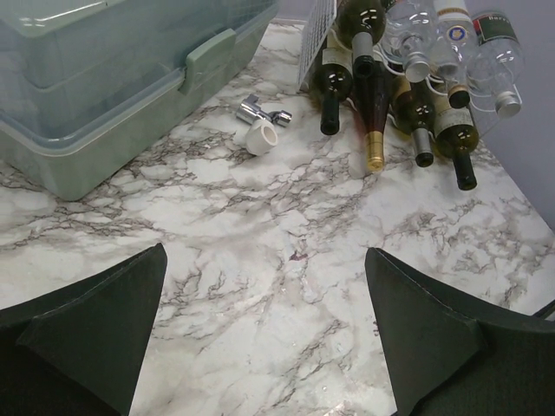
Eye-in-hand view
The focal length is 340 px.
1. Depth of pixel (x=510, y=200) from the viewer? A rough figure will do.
around 69 centimetres
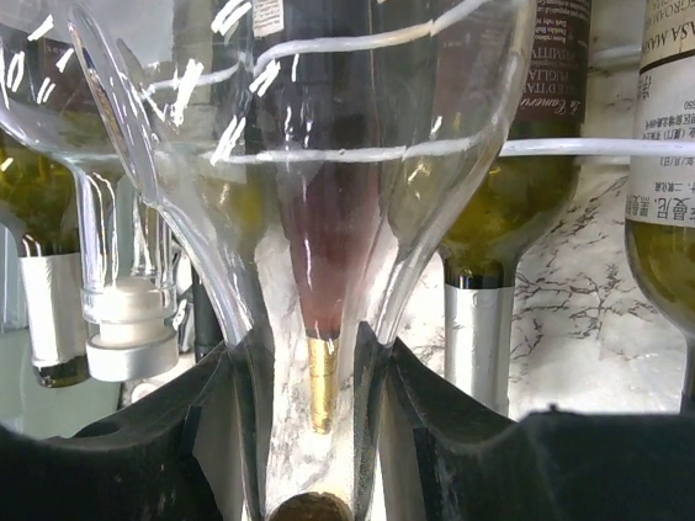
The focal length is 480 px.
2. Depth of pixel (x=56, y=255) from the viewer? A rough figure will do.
around 23 centimetres
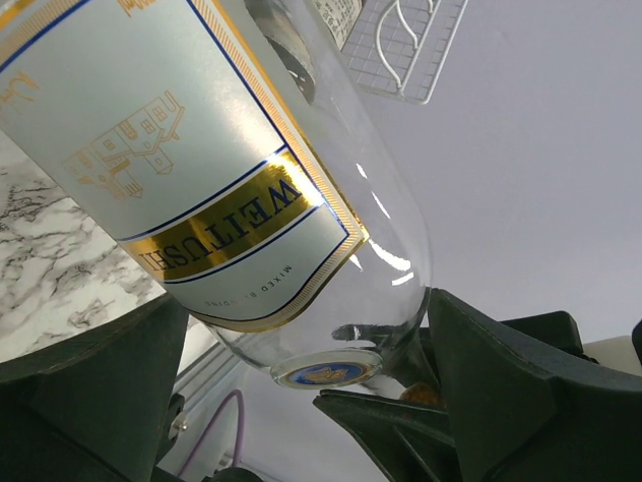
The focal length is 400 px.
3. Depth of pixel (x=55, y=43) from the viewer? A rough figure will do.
around 7 centimetres
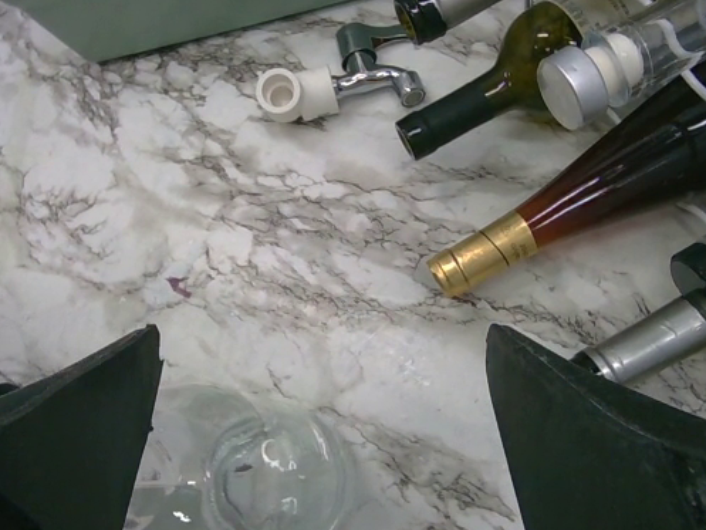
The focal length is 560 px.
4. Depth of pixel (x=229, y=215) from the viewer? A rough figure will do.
around 44 centimetres
